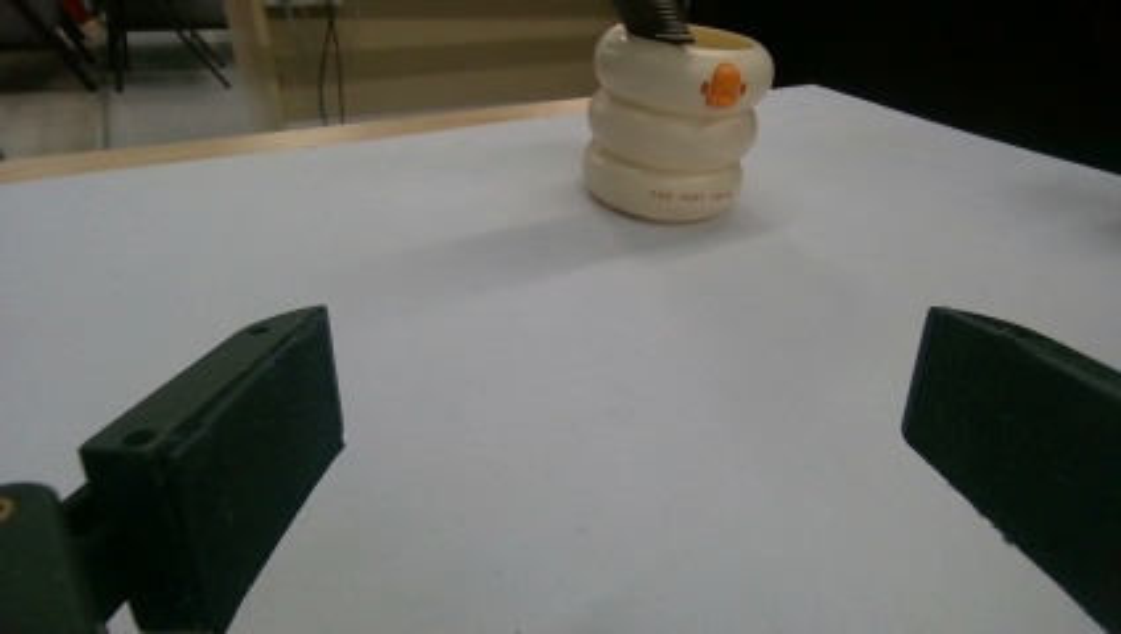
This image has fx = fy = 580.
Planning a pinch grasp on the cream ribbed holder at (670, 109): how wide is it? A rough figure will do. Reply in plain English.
Looks like 10 centimeters.

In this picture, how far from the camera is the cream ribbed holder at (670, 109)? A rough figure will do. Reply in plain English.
I'd estimate 31 centimeters.

